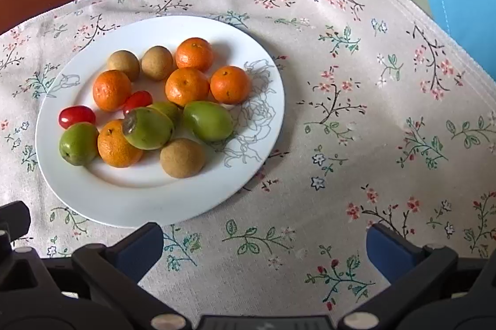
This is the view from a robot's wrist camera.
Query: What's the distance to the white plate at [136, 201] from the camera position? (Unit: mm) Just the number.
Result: 199
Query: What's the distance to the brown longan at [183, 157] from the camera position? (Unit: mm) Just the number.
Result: 204
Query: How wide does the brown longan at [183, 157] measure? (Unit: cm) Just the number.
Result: 3.1
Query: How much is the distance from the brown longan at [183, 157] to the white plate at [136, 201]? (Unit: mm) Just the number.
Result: 43
